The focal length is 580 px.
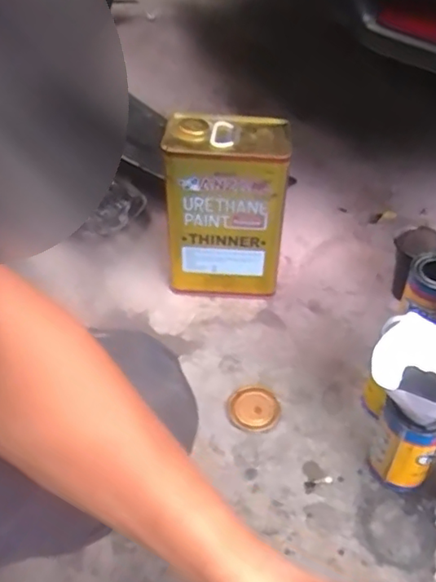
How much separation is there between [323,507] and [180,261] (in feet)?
1.279

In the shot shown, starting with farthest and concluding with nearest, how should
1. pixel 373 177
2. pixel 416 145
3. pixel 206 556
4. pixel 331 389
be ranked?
pixel 416 145, pixel 373 177, pixel 331 389, pixel 206 556

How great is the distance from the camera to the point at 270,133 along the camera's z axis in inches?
30.43

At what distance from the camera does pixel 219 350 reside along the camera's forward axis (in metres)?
0.807

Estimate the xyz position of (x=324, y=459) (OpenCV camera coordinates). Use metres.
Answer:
(0.128, 0.201, 0.686)

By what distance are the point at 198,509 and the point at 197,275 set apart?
553mm

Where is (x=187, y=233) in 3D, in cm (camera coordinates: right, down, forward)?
(-4.2, -8.1, 81.2)

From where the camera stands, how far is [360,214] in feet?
3.367

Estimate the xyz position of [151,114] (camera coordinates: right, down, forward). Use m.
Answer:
(-0.123, -0.329, 1.082)

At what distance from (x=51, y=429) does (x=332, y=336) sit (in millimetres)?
560

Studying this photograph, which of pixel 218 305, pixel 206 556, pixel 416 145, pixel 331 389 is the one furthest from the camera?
pixel 416 145

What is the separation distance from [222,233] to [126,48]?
99.5 centimetres

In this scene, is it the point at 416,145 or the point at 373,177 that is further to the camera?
the point at 416,145

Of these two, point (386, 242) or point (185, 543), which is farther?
point (386, 242)

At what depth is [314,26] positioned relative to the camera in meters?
0.822

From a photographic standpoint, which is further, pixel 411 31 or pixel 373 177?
pixel 373 177

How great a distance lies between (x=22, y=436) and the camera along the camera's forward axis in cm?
34.9

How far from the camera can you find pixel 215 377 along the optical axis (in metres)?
0.775

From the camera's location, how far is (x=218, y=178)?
0.750m

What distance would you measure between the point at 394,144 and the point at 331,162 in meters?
0.401

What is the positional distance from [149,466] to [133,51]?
4.662ft

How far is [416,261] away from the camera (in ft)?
2.487

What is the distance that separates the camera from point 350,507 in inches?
25.59
